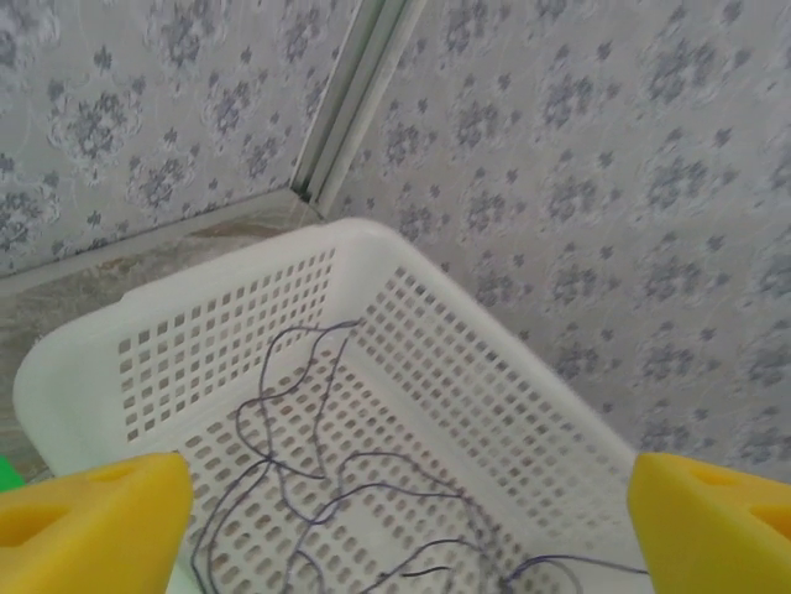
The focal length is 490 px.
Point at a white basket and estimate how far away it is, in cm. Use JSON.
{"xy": [372, 241], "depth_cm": 37.2}
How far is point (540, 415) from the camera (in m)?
0.352
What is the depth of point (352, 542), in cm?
30.9
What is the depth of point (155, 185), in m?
0.398
